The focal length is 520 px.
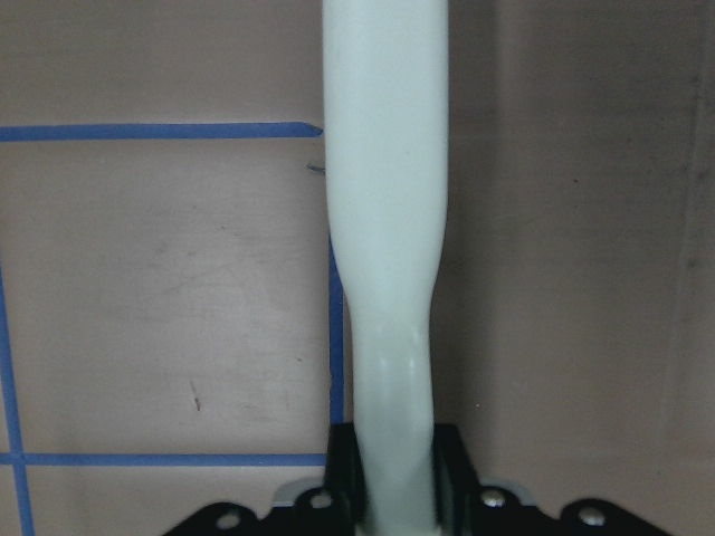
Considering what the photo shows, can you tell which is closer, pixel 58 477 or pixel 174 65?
pixel 174 65

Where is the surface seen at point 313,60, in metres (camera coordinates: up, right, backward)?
(0.136, -0.031, -0.337)

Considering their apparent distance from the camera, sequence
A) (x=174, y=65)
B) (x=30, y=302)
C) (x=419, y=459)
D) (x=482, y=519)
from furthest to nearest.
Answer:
(x=30, y=302) → (x=174, y=65) → (x=419, y=459) → (x=482, y=519)

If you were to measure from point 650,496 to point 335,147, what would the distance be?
38.5cm

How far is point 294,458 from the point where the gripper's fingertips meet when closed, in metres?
0.246

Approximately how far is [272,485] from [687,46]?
1.368 ft

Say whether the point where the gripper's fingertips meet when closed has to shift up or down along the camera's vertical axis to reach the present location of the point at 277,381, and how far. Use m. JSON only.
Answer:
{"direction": "down", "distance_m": 0.023}

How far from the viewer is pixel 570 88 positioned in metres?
0.338

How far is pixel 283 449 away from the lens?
383 millimetres

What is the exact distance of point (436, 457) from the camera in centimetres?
14.4

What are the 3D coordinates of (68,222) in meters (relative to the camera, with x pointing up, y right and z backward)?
(0.033, -0.201, -0.356)

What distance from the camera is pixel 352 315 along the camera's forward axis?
16.2cm

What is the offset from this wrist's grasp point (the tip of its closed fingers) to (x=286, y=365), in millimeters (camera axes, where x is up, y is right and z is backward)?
(-11, -66, -212)

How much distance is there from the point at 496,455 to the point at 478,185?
0.197m

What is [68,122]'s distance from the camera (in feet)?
1.130

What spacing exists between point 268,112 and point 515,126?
163mm

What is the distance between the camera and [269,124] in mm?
344

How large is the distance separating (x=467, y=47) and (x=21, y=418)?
41.0cm

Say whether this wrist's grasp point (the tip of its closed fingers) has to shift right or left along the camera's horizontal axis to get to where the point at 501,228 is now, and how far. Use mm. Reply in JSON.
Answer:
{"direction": "right", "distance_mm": 84}

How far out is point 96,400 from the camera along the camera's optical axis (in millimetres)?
378

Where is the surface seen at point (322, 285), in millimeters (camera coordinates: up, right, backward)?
(-11, -27, -362)

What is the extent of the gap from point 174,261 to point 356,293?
0.789 ft

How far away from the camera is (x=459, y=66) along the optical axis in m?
0.337

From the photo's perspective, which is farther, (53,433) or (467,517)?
(53,433)

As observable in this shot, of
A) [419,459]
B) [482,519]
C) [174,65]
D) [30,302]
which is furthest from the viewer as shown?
[30,302]

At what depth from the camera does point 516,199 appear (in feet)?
1.150

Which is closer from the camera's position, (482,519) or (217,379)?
(482,519)
